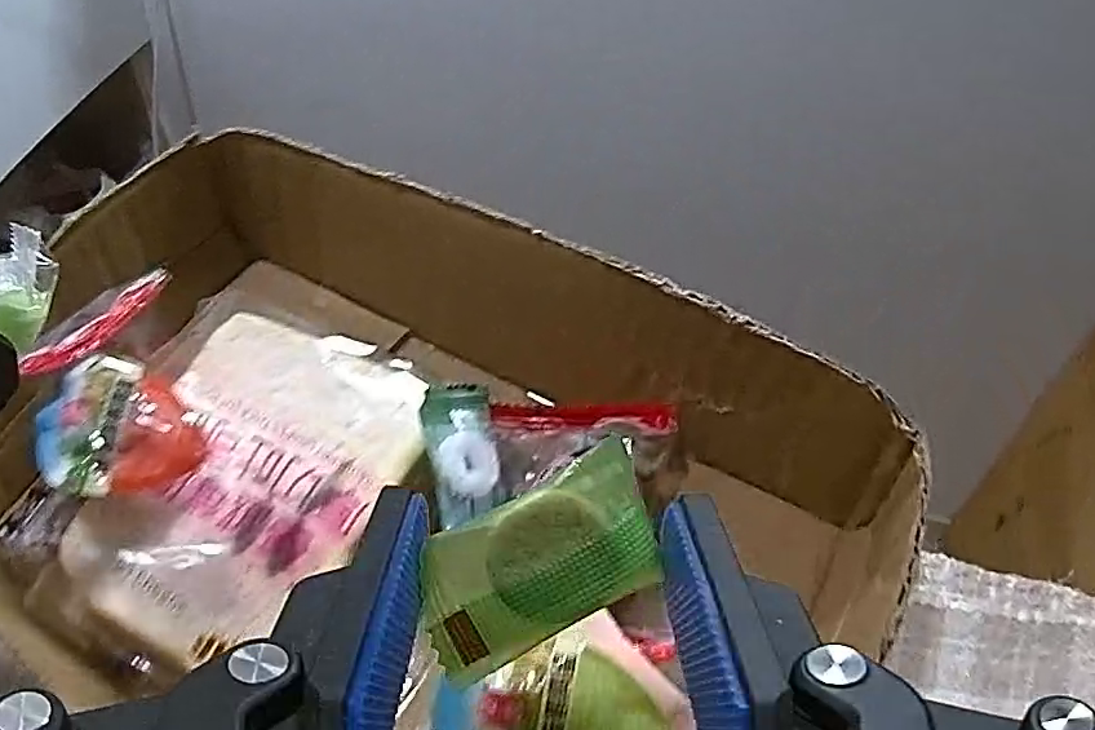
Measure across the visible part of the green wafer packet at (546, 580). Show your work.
Actual size: about 2.2 cm
Edge pixels: (505, 502), (570, 625)
Apparent size = sqrt((570 - 505)^2 + (625 - 502)^2) = 139 px
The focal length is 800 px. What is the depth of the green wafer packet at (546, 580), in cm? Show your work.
Depth = focal length * actual size / apparent size = 800 * 2.2 / 139 = 12.7 cm
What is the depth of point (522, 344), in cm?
24.9
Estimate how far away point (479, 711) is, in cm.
15.4
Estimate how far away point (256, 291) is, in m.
0.291
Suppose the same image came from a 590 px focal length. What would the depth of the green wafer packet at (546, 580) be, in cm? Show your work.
Depth = focal length * actual size / apparent size = 590 * 2.2 / 139 = 9.3 cm
